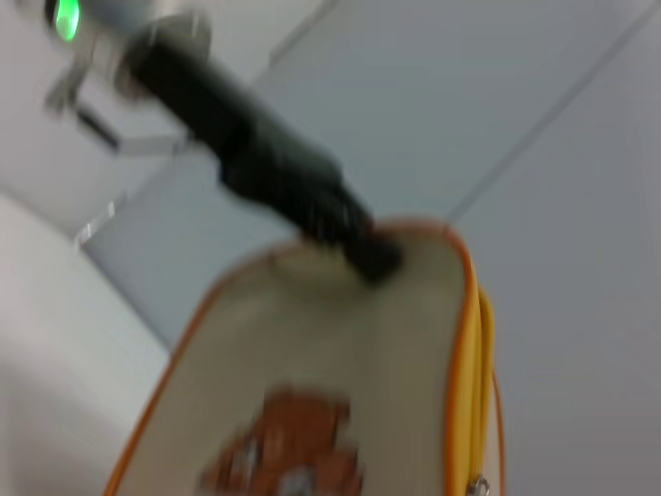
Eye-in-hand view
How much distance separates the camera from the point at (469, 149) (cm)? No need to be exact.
71
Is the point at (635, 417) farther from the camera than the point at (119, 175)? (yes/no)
no
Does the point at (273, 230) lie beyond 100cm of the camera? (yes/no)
no
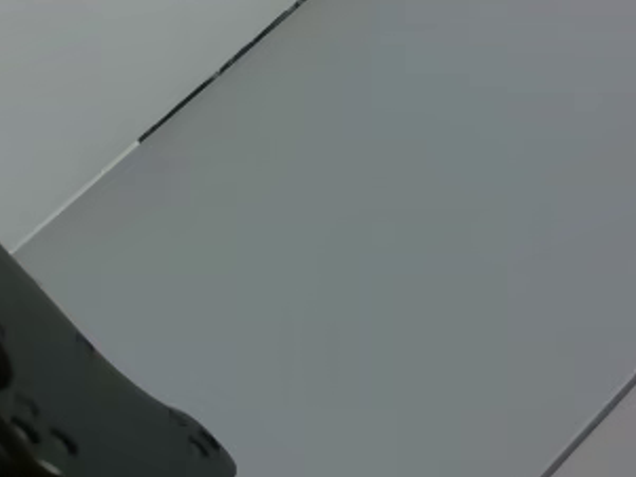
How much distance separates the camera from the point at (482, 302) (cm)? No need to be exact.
71
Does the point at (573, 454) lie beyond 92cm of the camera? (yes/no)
no
